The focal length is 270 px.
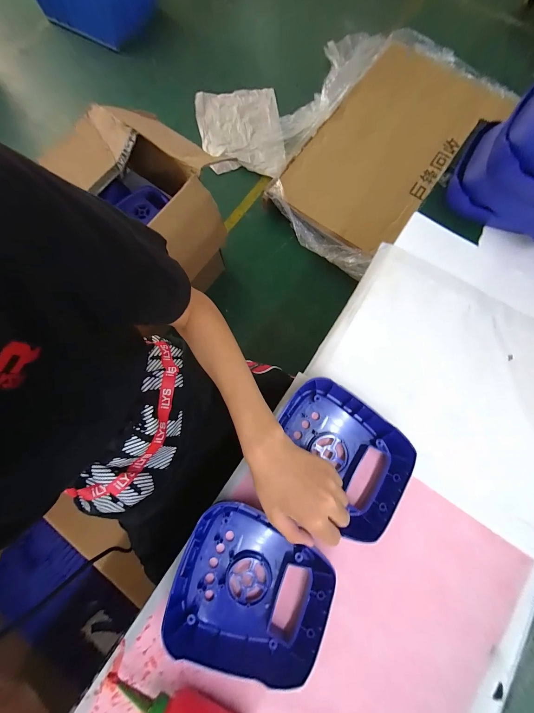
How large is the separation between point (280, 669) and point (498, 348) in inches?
20.18

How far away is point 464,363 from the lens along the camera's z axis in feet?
1.41

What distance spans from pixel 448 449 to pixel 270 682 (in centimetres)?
35.5

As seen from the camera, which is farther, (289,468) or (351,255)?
(351,255)

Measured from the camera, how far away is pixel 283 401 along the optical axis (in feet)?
1.27

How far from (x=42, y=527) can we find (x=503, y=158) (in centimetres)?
142.9

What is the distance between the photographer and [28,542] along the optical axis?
0.86m

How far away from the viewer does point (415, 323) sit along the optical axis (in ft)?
1.43

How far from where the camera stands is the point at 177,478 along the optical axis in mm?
491

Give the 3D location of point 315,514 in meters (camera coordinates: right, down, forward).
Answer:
(0.048, 0.156, 0.271)

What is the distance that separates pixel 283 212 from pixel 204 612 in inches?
51.19

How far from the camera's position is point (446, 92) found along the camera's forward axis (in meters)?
1.52

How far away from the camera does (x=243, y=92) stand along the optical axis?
1462 mm

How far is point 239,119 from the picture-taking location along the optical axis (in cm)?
145.8

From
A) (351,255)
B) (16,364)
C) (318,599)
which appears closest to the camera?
(16,364)

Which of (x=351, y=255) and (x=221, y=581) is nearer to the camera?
(x=221, y=581)

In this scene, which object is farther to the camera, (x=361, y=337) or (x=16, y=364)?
(x=361, y=337)

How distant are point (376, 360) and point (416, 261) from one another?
0.565 feet

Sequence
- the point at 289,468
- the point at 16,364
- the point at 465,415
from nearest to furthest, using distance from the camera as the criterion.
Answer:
1. the point at 16,364
2. the point at 289,468
3. the point at 465,415

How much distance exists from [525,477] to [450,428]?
0.357 ft

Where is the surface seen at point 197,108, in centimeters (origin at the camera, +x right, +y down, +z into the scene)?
(-35.8, -126.9, 140.4)

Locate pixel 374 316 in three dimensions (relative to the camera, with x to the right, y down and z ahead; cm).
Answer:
(16.8, -6.3, 42.9)

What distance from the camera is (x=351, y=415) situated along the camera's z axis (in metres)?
0.38
